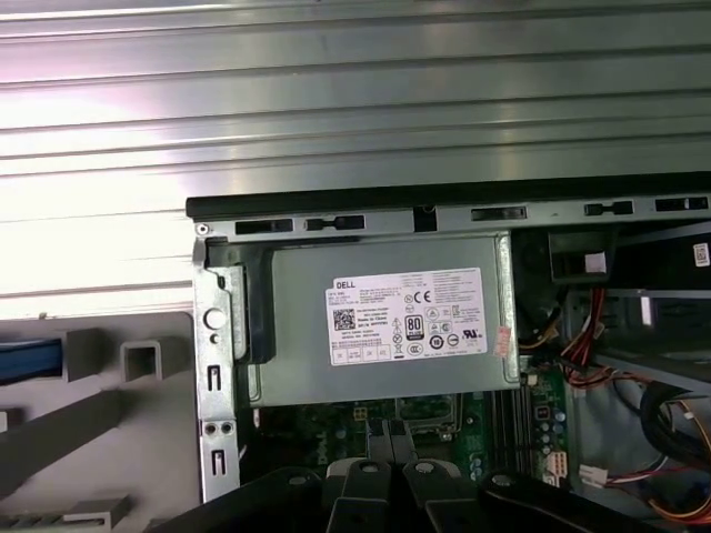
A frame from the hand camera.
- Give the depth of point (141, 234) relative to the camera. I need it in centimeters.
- Roughly 37.3 cm
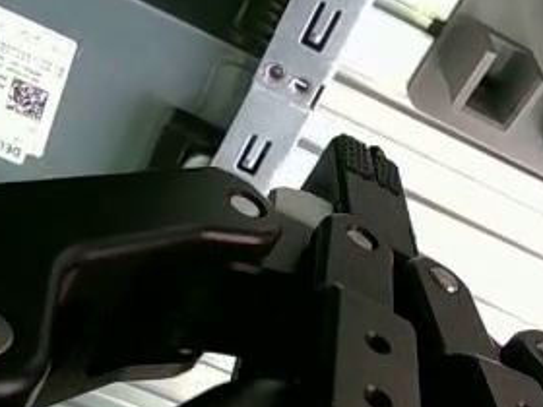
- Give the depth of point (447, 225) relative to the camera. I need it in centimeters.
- Roughly 40.4 cm
